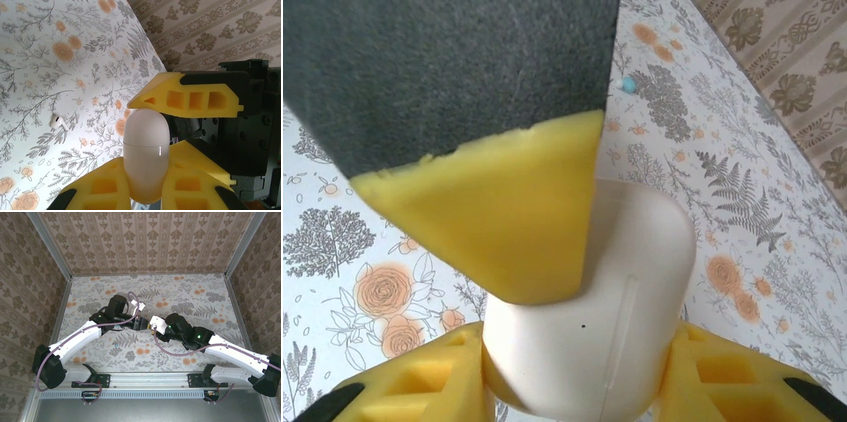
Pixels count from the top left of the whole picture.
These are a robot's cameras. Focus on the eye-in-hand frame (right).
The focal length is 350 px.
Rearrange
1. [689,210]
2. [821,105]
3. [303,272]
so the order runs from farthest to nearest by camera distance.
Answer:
[821,105]
[689,210]
[303,272]

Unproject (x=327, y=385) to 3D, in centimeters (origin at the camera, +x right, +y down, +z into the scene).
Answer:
(-16.6, 12.1, 23.5)

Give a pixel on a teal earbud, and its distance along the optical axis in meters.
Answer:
(629, 84), 0.444 meters

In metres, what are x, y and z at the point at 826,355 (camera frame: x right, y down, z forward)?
(0.298, 0.166, 0.390)

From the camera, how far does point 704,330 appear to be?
82 mm

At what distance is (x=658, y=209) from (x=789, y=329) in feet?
1.373

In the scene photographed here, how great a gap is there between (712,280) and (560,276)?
1.179ft

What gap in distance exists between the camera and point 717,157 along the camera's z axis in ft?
1.508

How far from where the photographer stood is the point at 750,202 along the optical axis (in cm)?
44.7

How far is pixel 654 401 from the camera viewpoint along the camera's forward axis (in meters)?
0.068

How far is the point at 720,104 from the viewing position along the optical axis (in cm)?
50.9

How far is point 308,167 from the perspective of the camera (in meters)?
0.286

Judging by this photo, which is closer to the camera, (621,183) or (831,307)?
(621,183)

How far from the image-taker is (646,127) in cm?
43.7

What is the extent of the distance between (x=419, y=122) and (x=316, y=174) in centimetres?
30.8

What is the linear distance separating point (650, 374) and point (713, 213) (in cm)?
38.2

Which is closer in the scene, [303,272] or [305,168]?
[303,272]

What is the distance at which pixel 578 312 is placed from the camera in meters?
0.068
